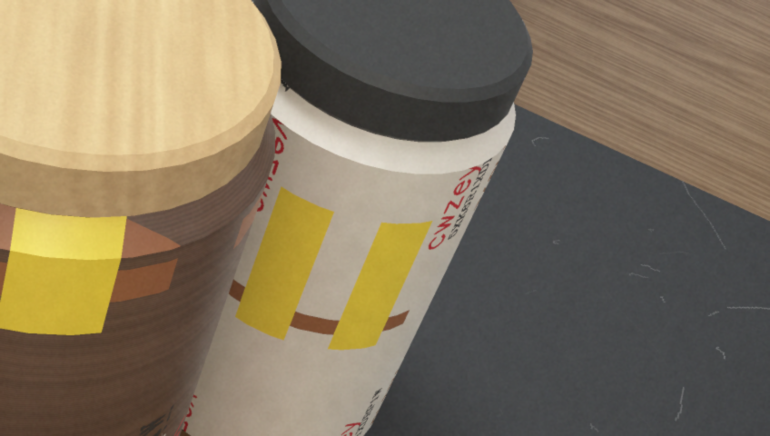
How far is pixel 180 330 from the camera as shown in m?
0.28

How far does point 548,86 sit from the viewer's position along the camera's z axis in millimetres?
1695

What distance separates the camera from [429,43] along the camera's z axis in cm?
30.2

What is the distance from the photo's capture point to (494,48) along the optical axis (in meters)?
0.31

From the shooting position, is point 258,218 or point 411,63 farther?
point 258,218

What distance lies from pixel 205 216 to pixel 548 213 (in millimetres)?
253

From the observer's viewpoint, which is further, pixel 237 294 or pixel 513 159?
pixel 513 159

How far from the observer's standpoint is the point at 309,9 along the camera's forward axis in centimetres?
29.7

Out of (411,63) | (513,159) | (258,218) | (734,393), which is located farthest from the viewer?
(513,159)

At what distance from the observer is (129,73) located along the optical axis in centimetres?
25.5

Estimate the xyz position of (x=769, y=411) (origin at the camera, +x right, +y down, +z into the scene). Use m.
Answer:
(0.126, 0.063, 0.455)

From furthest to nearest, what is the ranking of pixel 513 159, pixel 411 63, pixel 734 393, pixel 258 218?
pixel 513 159
pixel 734 393
pixel 258 218
pixel 411 63

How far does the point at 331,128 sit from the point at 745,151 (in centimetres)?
150.5

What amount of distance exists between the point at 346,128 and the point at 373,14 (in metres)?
0.03

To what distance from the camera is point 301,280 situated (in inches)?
12.61

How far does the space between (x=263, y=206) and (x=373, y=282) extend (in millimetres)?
32

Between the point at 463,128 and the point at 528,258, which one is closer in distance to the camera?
the point at 463,128

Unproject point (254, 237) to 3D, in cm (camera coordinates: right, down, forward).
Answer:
(-3.0, 0.4, 31.8)

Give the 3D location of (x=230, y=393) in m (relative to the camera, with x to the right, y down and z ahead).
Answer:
(-0.039, 0.044, 0.349)

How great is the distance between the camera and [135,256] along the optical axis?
0.25m

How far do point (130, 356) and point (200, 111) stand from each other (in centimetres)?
5.2

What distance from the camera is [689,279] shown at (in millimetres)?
493

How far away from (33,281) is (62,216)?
1.3cm
